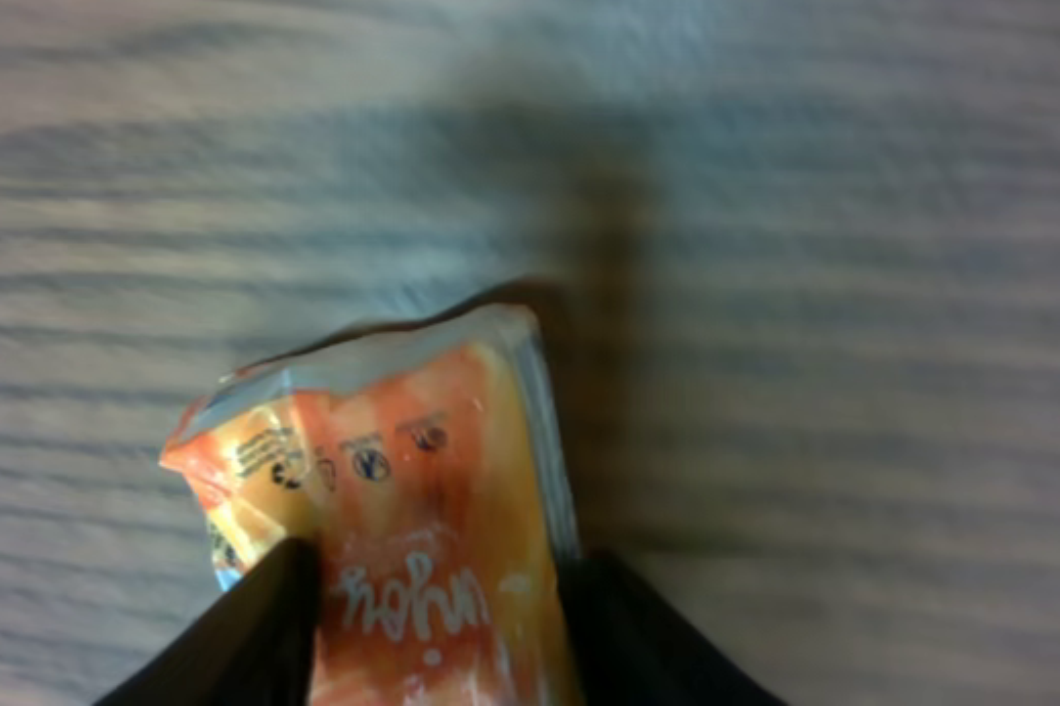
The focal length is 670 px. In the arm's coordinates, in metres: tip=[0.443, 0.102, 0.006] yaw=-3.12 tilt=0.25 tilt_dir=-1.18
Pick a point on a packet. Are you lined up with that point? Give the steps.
Packet: at (371, 447)
Spot straight below the gripper: (453, 578)
Offset right in the image ~ -0.011 m
Offset up in the image ~ 0.021 m
Image right, in the arm's axes = (cos(yaw), sin(yaw)) = (cos(-3.12), sin(-3.12)) = (-1.000, -0.022)
Image up, in the arm's axes = (-sin(yaw), cos(yaw)) = (0.022, -1.000)
Move = offset right * image right + offset up * image up = -0.011 * (-1.000, -0.022) + 0.021 * (0.022, -1.000) = (0.011, -0.021) m
Goal = tip + move = (0.443, 0.102) + (0.011, -0.021) = (0.454, 0.081) m
Distance to move = sqrt(0.011**2 + (-0.021)**2) = 0.024 m
Lined up (within 0.02 m)? 0.024 >= 0.02, so no
